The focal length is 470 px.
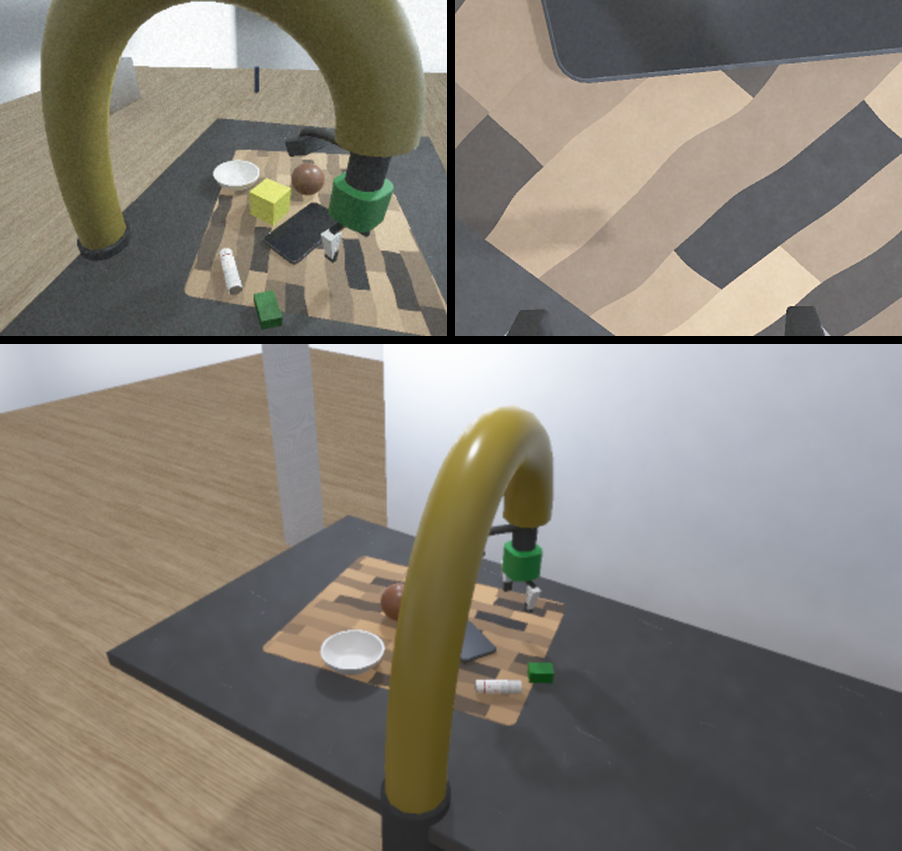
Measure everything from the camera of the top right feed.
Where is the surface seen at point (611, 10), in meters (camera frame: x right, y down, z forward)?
(-0.021, -0.050, 0.156)

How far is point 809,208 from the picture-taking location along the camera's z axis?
0.617 ft

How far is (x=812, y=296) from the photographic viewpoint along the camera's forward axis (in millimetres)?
205

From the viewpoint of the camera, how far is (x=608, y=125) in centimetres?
17.9

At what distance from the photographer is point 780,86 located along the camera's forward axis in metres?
0.170

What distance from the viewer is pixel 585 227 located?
0.645 ft

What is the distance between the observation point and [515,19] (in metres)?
0.167

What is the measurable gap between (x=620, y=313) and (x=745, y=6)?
5.50 inches

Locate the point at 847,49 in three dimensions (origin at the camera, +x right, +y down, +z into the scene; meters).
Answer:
(0.056, -0.039, 0.156)

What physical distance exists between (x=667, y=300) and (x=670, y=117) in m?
0.084

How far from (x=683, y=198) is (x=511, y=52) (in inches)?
3.20

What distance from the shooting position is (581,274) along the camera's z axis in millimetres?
206

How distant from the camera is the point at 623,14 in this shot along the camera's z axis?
15.6 cm

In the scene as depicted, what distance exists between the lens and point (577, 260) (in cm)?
20.3

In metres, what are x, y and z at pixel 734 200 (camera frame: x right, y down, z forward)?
(0.023, 0.013, 0.189)
